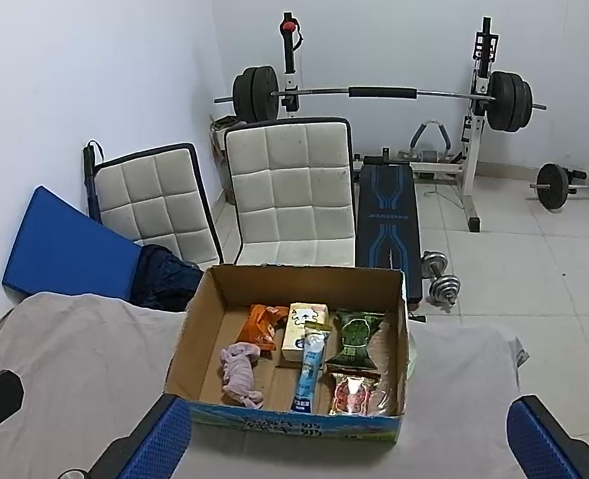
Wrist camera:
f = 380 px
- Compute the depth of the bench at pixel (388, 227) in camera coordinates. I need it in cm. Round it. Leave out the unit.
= 173
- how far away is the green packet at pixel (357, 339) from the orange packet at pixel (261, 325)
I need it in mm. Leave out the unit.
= 164
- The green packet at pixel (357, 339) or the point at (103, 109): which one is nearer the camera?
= green packet at pixel (357, 339)
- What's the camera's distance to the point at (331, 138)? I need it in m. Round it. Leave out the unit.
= 1.13
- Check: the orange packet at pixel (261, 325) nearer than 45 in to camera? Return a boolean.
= true
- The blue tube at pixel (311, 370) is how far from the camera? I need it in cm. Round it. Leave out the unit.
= 55
